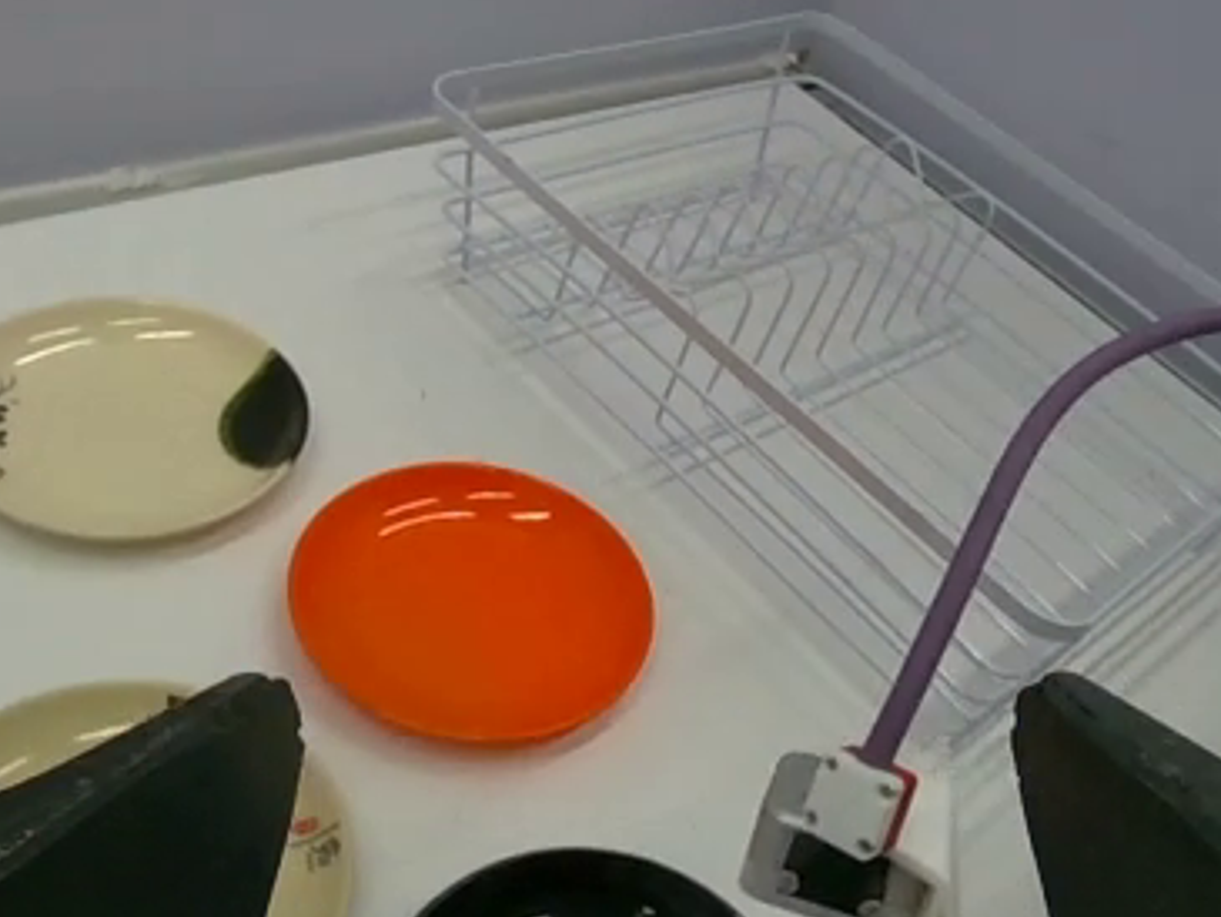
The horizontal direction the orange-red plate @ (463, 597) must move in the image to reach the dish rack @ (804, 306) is right.
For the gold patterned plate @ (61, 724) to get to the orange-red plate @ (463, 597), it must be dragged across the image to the right.
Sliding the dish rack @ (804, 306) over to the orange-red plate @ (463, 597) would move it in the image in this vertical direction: down.
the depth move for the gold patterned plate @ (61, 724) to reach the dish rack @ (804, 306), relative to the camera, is farther
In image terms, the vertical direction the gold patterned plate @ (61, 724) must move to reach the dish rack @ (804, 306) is up.
